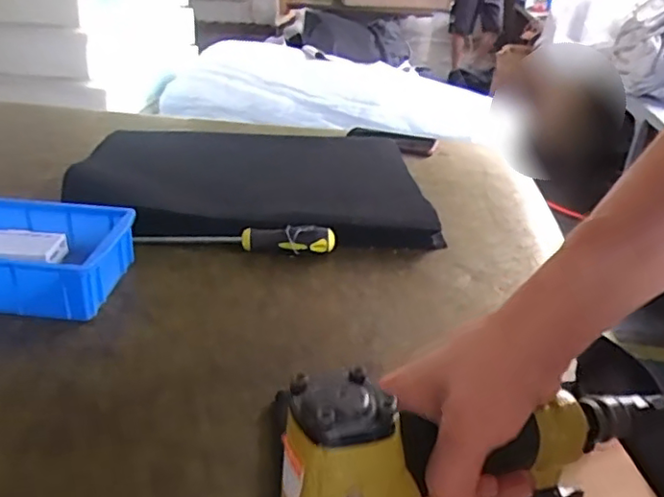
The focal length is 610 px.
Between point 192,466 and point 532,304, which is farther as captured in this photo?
point 192,466

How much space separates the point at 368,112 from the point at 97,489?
2.038 meters

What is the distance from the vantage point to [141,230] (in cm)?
69.2

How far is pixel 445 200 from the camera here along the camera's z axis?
909mm

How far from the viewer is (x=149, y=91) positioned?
233.0 centimetres

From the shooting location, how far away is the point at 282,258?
0.705 meters

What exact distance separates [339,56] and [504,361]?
259.1cm

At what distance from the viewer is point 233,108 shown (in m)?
2.220

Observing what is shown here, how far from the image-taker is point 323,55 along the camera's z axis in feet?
8.707

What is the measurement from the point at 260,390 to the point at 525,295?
0.849 feet

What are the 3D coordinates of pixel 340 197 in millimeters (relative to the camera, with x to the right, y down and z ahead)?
(11, -69, 820)

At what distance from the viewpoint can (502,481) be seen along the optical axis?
330mm

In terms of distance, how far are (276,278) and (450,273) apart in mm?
204

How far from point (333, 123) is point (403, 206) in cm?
152.7

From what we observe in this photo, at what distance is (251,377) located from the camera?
52.4cm

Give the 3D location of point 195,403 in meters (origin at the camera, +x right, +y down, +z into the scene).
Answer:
(-0.112, 0.127, 0.493)

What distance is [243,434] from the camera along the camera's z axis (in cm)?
47.1

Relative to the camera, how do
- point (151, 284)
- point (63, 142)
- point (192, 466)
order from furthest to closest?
point (63, 142) → point (151, 284) → point (192, 466)

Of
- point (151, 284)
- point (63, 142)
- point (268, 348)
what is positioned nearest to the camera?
point (268, 348)

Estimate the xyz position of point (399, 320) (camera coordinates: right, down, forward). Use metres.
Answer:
(0.068, 0.074, 0.624)

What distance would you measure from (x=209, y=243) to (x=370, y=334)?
0.771 ft

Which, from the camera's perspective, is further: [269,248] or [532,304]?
[269,248]

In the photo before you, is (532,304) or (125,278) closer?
(532,304)
